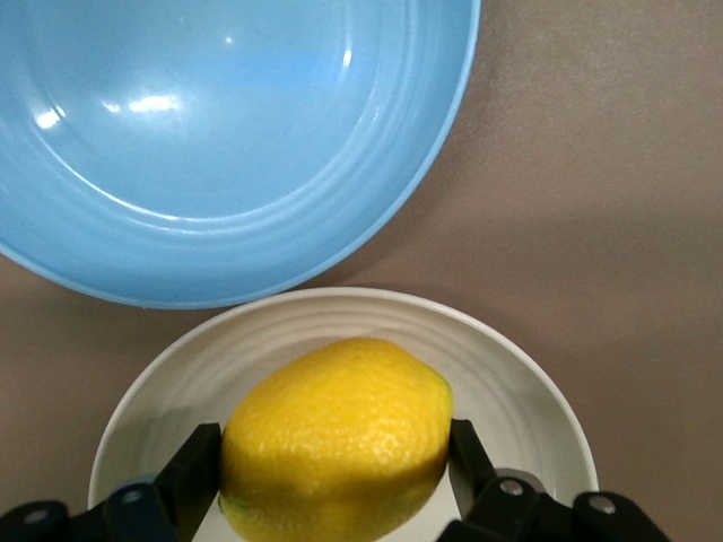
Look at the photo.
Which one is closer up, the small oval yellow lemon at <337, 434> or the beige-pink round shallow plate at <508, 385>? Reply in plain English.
Out of the small oval yellow lemon at <337, 434> and the beige-pink round shallow plate at <508, 385>, closest to the camera is the small oval yellow lemon.
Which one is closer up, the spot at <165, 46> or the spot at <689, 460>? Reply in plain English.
Out of the spot at <165, 46> and the spot at <689, 460>, closest to the camera is the spot at <165, 46>.
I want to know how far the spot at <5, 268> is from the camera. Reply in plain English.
The distance between the lens and the spot at <5, 268> is 7.0 in.
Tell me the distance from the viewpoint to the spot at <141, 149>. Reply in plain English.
From the viewpoint of this photo, the spot at <141, 149> is 6.4 in away.
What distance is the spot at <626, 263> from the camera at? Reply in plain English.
The distance from the camera to the spot at <626, 263> is 6.8 in.
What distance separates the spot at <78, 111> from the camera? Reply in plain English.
The depth at the spot at <78, 111> is 6.3 in.
